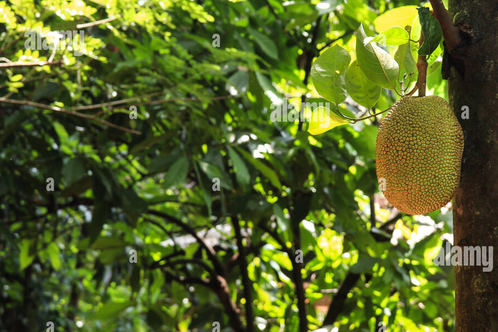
Q1. Determine the physical width of the jackfruit seen at (x=419, y=154). Answer in meters.
A1. 0.17

Q2. What size is the green leaf seen at (x=375, y=61) along its longest edge? Answer in meters.
A2. 0.13

Q3. Tell me the distance from the viewpoint to the jackfruit seen at (x=419, y=154). Answer in meters.
A3. 1.62

